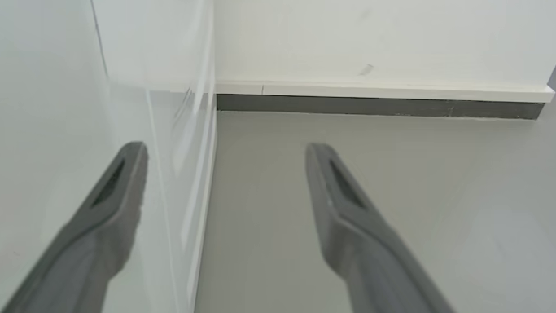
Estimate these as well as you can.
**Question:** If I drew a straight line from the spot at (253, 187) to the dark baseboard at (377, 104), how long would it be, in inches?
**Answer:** 13.6 inches

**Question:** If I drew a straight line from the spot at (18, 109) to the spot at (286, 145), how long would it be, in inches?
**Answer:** 26.0 inches

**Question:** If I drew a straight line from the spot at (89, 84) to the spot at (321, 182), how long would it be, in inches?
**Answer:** 4.6 inches

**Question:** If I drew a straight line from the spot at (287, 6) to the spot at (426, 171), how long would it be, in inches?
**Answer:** 15.8 inches

